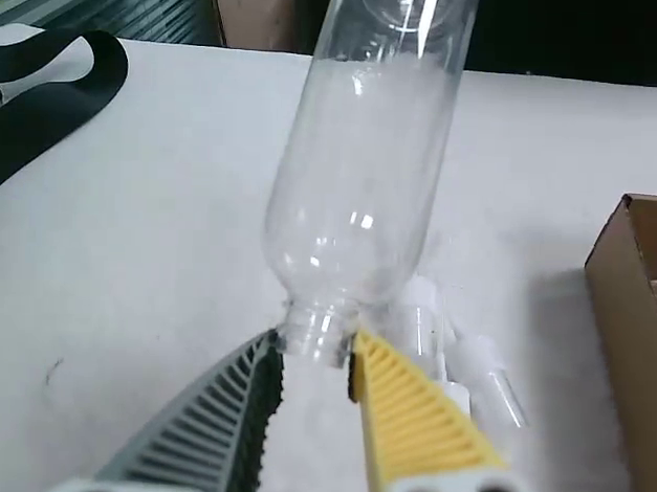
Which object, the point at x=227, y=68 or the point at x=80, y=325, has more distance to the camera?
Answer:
the point at x=227, y=68
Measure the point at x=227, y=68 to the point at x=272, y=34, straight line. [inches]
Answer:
36.8 inches
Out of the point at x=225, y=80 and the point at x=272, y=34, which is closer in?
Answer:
the point at x=225, y=80
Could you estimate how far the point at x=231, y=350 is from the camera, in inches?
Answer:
9.2 inches
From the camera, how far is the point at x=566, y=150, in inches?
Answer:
13.8 inches
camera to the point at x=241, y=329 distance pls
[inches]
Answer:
9.6 inches
